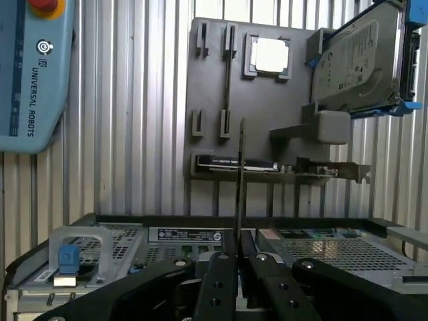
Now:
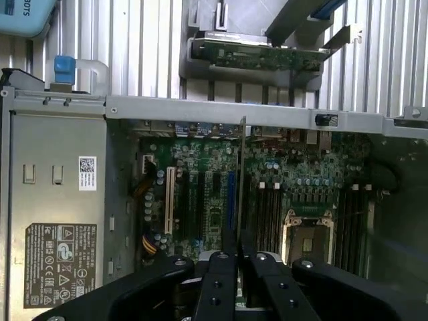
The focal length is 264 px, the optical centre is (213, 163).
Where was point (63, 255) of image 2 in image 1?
out of view
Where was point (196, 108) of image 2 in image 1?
hidden
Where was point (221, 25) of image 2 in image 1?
[226, 133]
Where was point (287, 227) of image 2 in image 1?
out of view
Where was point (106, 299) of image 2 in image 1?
on the gripper
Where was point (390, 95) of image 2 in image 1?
[398, 185]
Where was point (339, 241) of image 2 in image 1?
out of view
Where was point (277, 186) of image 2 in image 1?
hidden
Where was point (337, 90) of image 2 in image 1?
[343, 183]
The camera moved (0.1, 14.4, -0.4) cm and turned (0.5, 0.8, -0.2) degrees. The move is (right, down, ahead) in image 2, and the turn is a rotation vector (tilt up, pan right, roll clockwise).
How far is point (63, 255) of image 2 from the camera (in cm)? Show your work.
Match in image 1: out of view, so can't triangulate
Depth ~ 19.6 cm
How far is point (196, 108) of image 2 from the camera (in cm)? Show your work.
Match in image 1: hidden, so can't triangulate
Depth ~ 19.9 cm
